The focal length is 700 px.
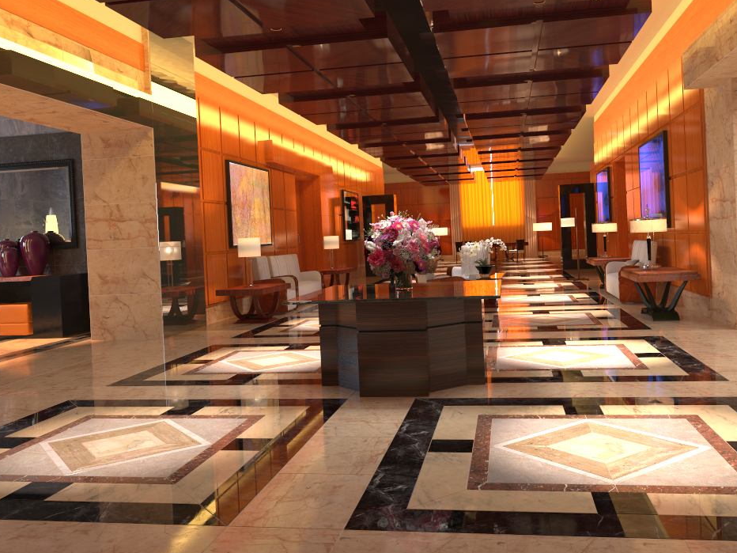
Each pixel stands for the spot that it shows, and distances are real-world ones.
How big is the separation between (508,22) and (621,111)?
818 centimetres

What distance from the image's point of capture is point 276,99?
564 inches

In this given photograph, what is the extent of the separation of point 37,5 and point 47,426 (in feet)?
14.5

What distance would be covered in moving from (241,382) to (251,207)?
6834 millimetres

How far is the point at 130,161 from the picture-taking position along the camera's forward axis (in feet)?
30.0

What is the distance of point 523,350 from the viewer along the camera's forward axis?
6.95 metres

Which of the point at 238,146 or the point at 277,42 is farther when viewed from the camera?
the point at 238,146

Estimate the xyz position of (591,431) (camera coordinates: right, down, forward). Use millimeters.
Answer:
(1298, 902, 4104)

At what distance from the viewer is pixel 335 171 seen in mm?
18983

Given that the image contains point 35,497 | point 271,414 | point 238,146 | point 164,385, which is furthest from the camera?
point 238,146

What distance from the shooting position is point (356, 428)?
4430 millimetres

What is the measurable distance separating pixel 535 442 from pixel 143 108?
688 centimetres

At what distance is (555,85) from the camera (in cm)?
1001

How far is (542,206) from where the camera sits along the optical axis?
31674 mm

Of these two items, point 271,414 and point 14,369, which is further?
point 14,369

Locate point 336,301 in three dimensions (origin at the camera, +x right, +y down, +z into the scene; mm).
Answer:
(-233, 177, 5129)

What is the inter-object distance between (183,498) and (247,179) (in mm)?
9470

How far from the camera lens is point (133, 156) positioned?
9144mm

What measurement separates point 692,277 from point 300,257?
10.1m

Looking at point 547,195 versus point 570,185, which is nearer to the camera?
point 570,185

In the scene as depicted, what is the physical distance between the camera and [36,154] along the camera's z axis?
10580 millimetres

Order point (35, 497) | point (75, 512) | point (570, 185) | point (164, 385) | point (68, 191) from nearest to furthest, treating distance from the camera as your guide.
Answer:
point (75, 512)
point (35, 497)
point (164, 385)
point (68, 191)
point (570, 185)

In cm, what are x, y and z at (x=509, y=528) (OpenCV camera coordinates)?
(57, 100, 284)
